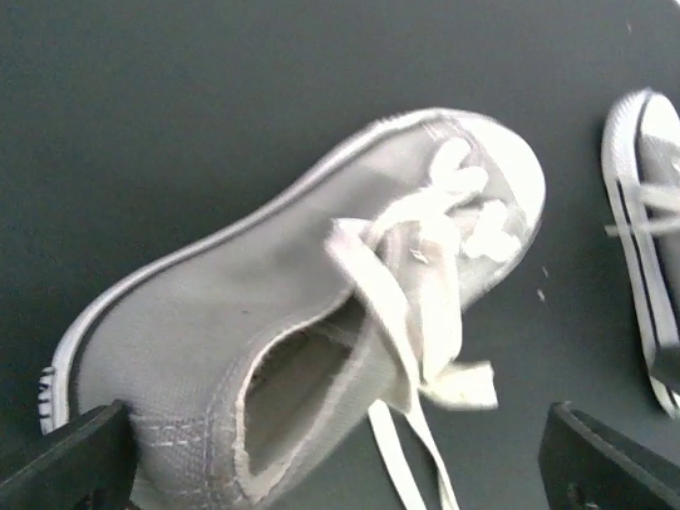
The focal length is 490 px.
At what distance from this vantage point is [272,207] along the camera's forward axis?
19.6 cm

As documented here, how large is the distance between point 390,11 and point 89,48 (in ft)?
0.558

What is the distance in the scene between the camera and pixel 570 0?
0.433 m

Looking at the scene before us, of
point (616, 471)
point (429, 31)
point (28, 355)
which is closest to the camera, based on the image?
point (616, 471)

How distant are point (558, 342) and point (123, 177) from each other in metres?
0.251

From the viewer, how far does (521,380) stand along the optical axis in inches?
10.33

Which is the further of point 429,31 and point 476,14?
point 476,14

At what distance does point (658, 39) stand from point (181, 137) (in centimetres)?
59.2

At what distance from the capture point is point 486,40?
1.085 ft

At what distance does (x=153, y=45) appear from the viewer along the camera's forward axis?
18.6 centimetres

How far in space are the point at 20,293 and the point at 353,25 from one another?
0.657 ft

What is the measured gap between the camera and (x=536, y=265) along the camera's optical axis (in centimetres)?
29.9

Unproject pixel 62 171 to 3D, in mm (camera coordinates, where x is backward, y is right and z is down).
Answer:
(-156, -89, -27)

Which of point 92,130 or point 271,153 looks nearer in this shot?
point 92,130

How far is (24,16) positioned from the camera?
16.1cm

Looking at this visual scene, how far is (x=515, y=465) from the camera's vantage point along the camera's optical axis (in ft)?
0.797

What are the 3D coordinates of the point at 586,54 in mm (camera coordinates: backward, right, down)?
(-424, 212, -172)

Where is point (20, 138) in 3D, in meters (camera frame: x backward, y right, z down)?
(-0.151, -0.099, -0.036)

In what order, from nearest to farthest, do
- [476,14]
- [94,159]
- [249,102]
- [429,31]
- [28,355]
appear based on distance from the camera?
[28,355], [94,159], [249,102], [429,31], [476,14]

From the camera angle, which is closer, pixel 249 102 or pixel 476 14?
pixel 249 102

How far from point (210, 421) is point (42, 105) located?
0.126 m

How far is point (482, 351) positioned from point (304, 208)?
0.125 metres

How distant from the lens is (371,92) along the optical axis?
9.88 inches
